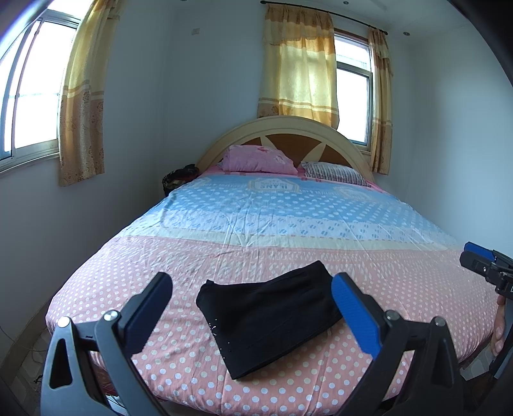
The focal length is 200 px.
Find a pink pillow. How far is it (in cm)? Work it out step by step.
Position in the image: (241, 158)
Edges: (223, 157), (292, 160)
Span in pixels = sqrt((292 - 223)^2 + (160 - 157)^2) = 69 px
Physical span ≈ 57.5 cm
Distance from the camera = focal length * physical span / span in pixels = 200 * 57.5 / 69 = 166.7 cm
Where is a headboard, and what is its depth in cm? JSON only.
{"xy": [303, 139], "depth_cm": 180.7}
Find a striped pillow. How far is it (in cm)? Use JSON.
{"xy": [326, 171], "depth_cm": 162.8}
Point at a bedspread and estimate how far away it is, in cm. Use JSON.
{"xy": [221, 228], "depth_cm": 64.6}
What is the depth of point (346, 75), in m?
1.60
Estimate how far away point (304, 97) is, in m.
1.68
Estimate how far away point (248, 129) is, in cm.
181.3
